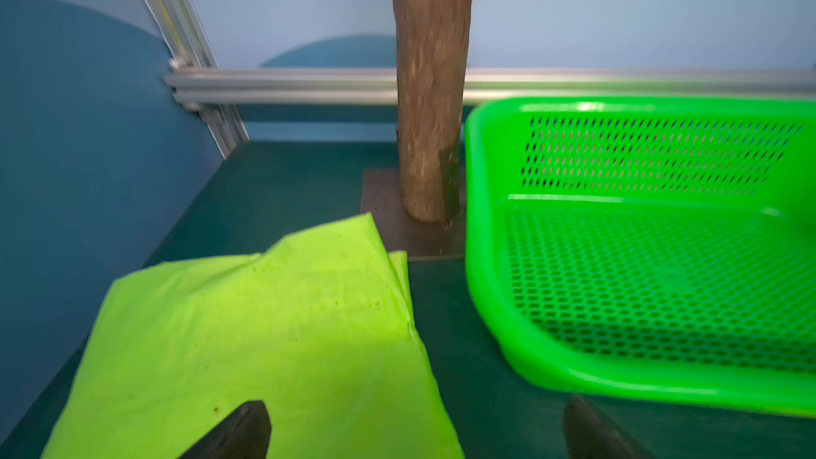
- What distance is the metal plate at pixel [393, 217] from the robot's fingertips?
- ~223 millimeters
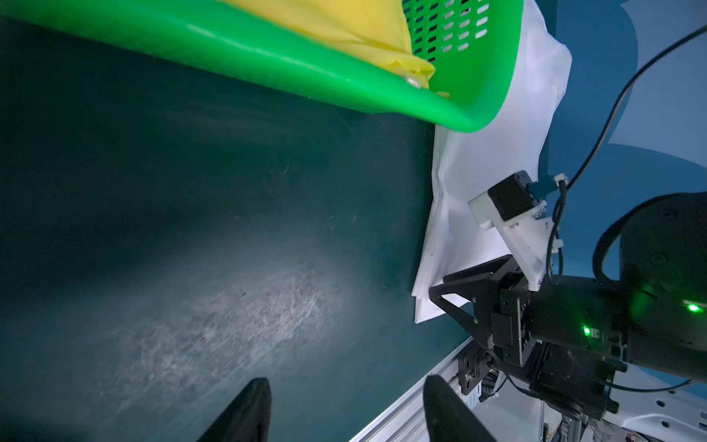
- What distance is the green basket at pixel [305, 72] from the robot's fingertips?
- ~103 millimeters
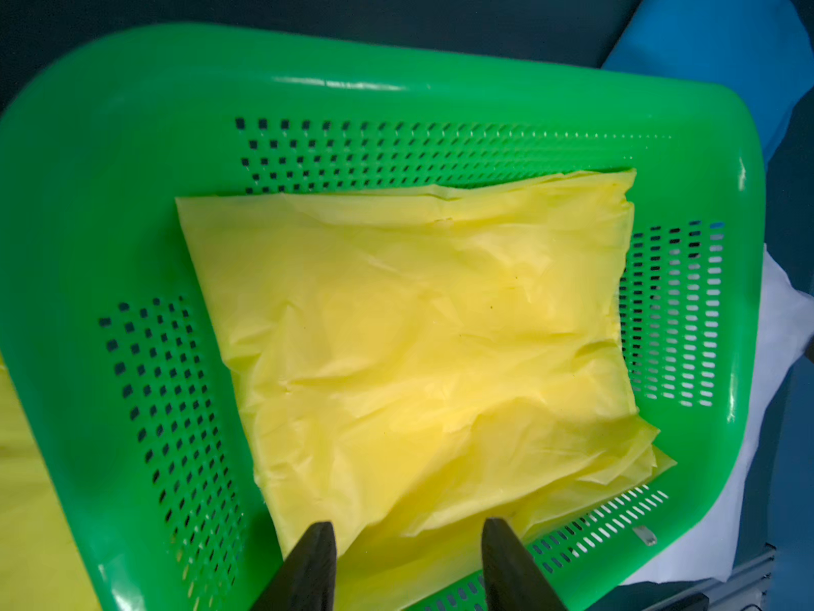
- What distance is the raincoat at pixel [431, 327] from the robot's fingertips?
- ~112 millimeters
